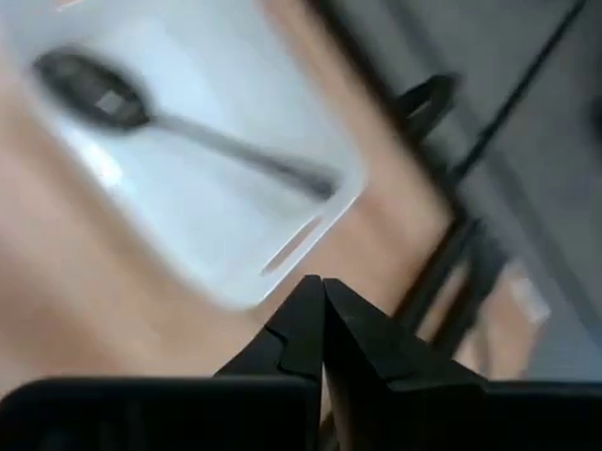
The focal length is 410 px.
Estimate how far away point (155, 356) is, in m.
0.276
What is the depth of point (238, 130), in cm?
32.2
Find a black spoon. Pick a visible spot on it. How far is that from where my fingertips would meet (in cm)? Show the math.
Where the fingertips would meet: at (324, 295), depth ≈ 10.9 cm
Black spoon: at (94, 90), depth ≈ 25.4 cm
Ahead = object depth - fingertip depth = 25.4 - 10.9 = 14.5 cm
Right of the fingertips ≈ -12.8 cm
Down from the fingertips ≈ -10.1 cm
Total distance = √(ahead² + right² + down²) = √(14.5² + (-12.8)² + (-10.1)²) = 21.8 cm
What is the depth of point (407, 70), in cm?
184.2
